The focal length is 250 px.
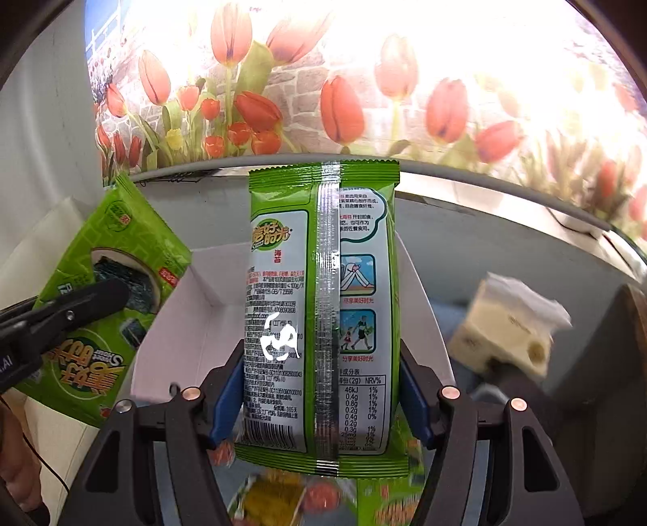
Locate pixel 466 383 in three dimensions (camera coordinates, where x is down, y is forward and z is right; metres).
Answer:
(0.138, 0.268, 0.194)

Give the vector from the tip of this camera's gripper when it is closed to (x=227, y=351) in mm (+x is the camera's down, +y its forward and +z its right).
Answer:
(66, 198, -133)

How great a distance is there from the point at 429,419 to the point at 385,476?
0.141 ft

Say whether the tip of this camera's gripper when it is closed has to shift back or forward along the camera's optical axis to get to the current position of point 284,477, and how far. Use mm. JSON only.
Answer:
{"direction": "forward", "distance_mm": 70}

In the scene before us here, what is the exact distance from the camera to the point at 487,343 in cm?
23.5

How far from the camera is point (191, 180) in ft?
1.64

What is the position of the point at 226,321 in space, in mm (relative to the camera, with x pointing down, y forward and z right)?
(65, 361, -143)

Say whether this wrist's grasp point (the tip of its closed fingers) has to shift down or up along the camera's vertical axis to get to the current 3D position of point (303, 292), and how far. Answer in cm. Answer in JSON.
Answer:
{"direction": "up", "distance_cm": 3.1}

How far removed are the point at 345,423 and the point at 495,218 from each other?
0.39 m

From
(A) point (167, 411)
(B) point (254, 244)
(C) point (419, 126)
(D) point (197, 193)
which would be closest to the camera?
(A) point (167, 411)

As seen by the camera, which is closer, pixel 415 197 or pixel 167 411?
pixel 167 411

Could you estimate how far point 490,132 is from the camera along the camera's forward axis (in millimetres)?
230

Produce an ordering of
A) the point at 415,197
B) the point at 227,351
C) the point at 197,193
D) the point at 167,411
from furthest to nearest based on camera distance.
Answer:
the point at 197,193, the point at 415,197, the point at 227,351, the point at 167,411

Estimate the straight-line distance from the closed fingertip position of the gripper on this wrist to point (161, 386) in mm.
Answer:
206

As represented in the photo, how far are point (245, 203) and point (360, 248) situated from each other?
0.46 meters

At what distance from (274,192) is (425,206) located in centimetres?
31.3

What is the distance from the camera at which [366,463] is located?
0.272 ft

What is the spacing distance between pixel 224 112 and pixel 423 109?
0.30 m

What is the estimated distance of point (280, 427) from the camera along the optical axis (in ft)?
0.28

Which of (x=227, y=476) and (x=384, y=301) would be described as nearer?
(x=384, y=301)

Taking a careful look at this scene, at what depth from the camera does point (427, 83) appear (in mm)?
216

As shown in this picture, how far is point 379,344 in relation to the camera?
0.09 m

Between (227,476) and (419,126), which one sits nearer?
(227,476)

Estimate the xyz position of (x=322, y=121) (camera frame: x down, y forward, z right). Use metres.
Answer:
(-0.223, 0.301, 0.004)

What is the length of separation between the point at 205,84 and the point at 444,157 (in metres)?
0.39

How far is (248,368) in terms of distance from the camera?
0.10 meters

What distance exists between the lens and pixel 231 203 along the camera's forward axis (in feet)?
1.68
